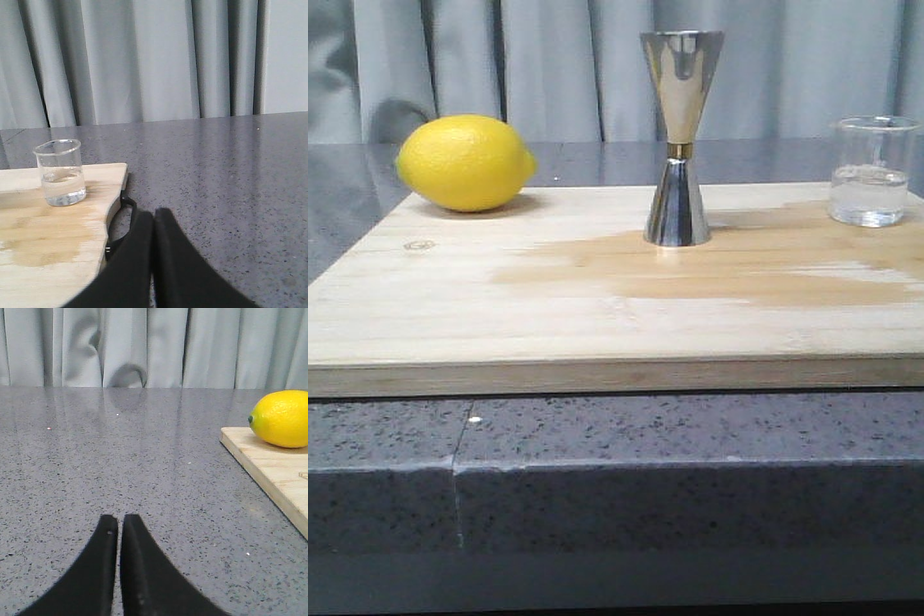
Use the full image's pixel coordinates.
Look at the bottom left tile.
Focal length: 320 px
> In the left-right direction, how far is the lemon @ column 292, row 419 from the fingers?
[A] 182 millimetres to the left [B] 182 millimetres to the right
B
> How far does the arm still need to advance before the fingertips are even with the lemon @ column 292, row 419?
[A] 355 millimetres [B] 228 millimetres
B
